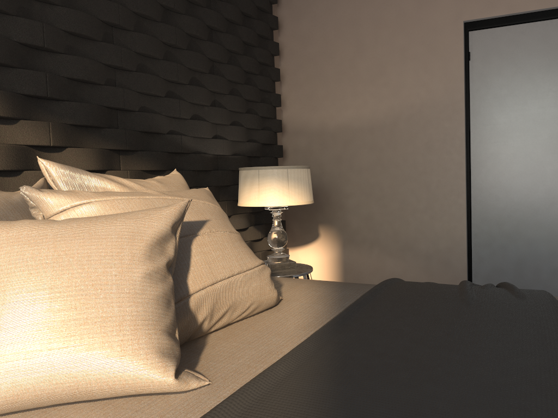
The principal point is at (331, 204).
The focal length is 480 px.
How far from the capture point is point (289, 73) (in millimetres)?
3915

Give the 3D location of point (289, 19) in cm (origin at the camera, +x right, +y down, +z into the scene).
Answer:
(-34, -150, 388)

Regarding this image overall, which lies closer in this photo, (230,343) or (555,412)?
(555,412)

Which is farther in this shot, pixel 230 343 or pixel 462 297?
pixel 462 297

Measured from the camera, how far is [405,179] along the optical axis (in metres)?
3.59

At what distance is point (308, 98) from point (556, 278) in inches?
89.5

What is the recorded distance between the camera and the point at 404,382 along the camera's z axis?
3.07 ft

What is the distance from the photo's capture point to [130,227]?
1.05 m

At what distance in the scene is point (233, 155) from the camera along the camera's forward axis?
3.19 meters

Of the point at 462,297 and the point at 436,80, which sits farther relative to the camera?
the point at 436,80

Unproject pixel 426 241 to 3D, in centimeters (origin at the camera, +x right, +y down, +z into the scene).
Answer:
(70, 28, 355)

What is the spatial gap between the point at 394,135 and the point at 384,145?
10cm

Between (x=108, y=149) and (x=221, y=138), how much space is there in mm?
933

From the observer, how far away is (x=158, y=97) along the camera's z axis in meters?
2.57

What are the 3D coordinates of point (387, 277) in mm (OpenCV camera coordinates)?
(427, 568, 3694)

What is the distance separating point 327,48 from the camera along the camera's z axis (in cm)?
377

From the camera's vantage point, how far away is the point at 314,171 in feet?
12.7

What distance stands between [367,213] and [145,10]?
81.3 inches

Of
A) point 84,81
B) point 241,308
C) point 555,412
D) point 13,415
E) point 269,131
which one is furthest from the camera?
point 269,131

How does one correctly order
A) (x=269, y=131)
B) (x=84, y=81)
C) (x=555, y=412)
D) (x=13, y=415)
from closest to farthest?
(x=555, y=412), (x=13, y=415), (x=84, y=81), (x=269, y=131)

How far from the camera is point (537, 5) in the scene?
10.3 feet

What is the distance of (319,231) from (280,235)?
3.37ft

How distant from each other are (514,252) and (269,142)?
1.94m
